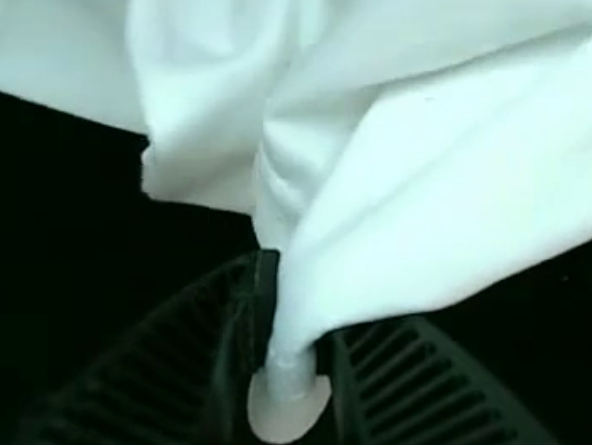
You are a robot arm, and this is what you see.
Do you think pixel (78, 216) or pixel (209, 369) is closer to the camera?
pixel (209, 369)
Pixel (44, 176) from pixel (387, 184), distance (centimetres)? No need to be exact. Say it as you would aloud.
thirteen centimetres
Does pixel (44, 176) or pixel (444, 349) sit farther from the camera?
pixel (44, 176)
depth from camera for pixel (117, 208)
Use centimetres. No need to be exact. Say it as you would aloud.
twenty-two centimetres
